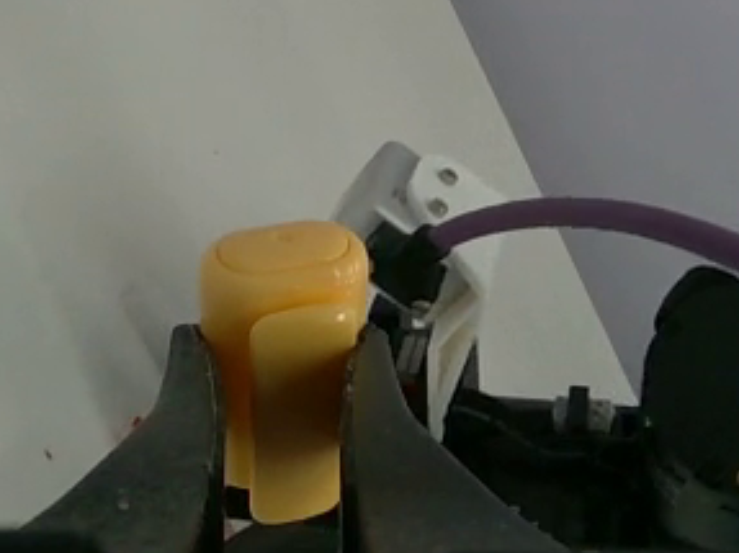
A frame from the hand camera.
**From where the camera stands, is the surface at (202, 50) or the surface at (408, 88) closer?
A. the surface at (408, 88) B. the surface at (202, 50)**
B

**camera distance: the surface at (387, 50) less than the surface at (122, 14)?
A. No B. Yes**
A

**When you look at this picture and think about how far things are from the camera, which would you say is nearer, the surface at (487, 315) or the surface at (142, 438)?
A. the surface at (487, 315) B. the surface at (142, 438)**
B

